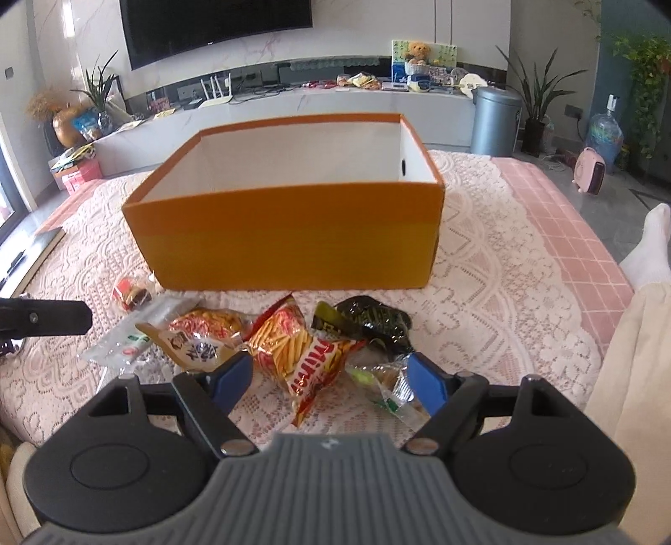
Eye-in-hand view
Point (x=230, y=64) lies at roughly 1.52 m from the camera.
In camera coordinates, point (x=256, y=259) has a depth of 0.29 m.
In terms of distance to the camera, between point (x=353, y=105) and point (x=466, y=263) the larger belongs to point (x=353, y=105).
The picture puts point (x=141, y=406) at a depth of 0.07 m.
